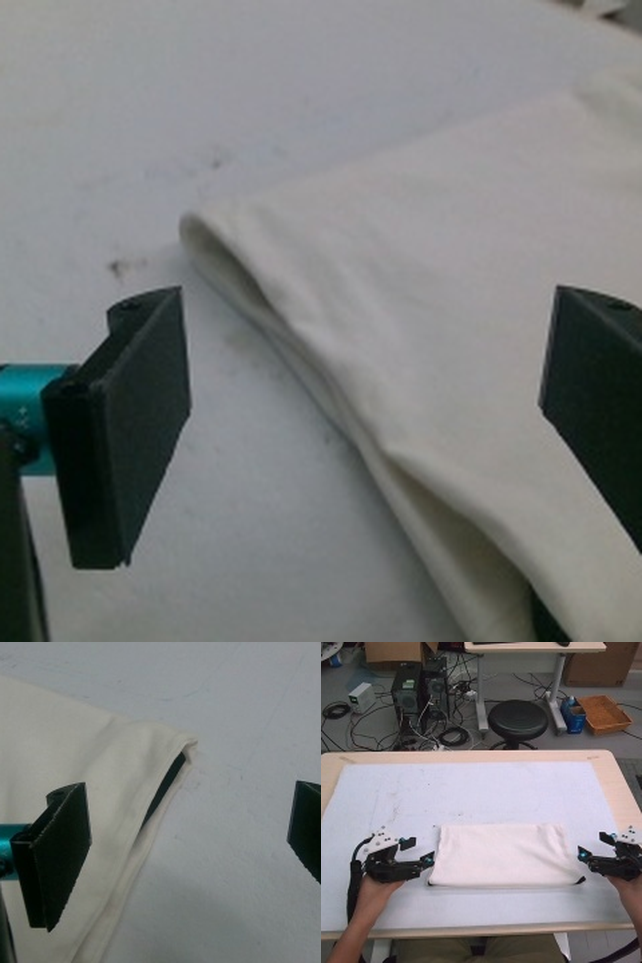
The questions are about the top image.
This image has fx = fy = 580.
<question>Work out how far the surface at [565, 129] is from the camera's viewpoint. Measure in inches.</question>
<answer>~13in.</answer>
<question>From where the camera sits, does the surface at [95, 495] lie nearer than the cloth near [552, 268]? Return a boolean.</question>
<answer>True</answer>
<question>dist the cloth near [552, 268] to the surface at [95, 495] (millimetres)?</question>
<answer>~207mm.</answer>
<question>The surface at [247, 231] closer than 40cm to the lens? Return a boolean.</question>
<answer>True</answer>
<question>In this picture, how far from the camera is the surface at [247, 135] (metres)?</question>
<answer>~0.27m.</answer>
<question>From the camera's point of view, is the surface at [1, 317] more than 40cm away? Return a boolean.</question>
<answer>False</answer>
